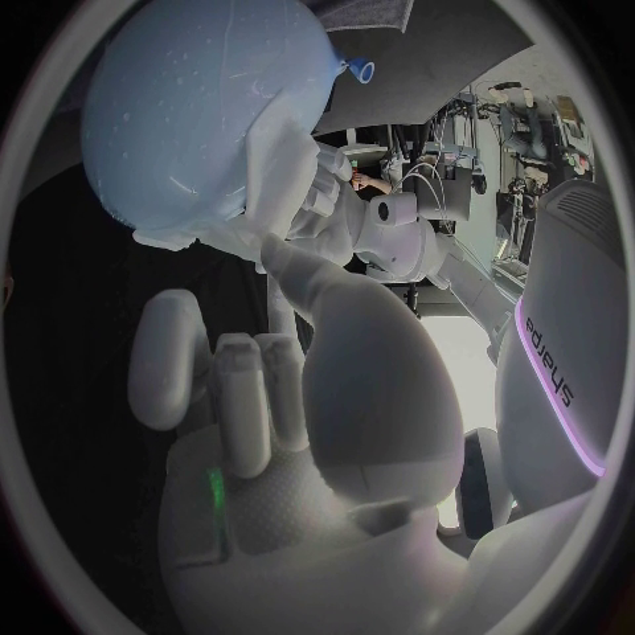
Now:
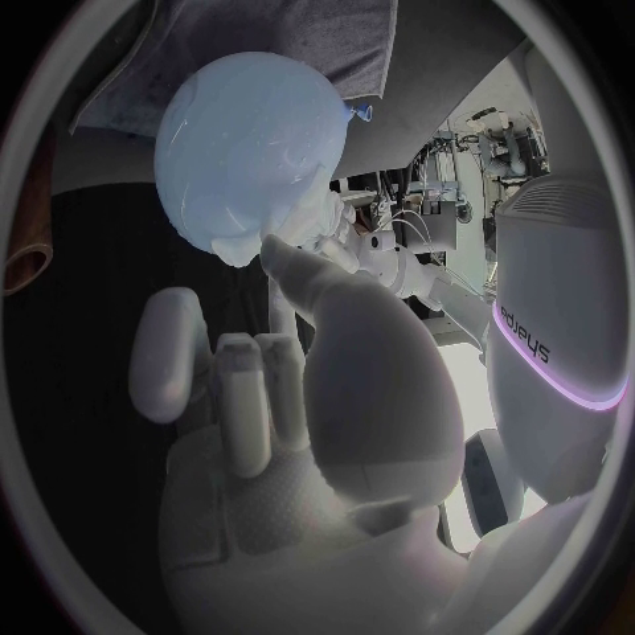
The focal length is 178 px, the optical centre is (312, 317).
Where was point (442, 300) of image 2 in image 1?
[451, 279]
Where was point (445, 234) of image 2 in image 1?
[458, 203]
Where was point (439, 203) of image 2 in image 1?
[455, 168]
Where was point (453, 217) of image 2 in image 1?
[468, 186]
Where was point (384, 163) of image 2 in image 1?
[399, 115]
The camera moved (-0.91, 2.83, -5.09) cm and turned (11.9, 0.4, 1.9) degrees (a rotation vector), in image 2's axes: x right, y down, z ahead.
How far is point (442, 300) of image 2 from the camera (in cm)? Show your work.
In image 1: (451, 279)
Lens distortion: too large to triangulate
Estimated depth ~ 46.3 cm
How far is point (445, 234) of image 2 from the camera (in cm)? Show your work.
In image 1: (458, 203)
Lens distortion: too large to triangulate
Estimated depth ~ 114.2 cm
